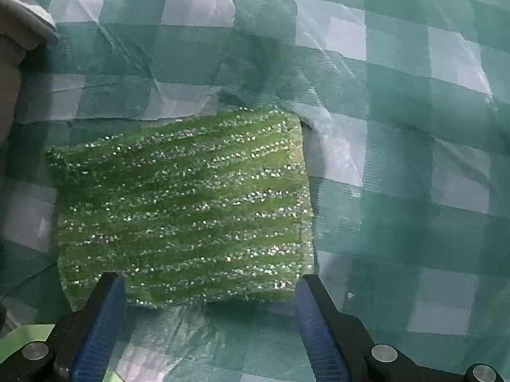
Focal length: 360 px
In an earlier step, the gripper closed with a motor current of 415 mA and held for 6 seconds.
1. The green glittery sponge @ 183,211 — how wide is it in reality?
74 millimetres
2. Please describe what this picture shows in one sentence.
A green, ridged pad with sparkling stripes lies on a green and white checked tablecloth, between two gripper fingers.
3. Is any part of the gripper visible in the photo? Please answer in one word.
Yes
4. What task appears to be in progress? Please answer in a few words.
Picking up or placing a green cleaning pad
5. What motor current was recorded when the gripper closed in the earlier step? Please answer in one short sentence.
The recorded motor current was 415 mA.
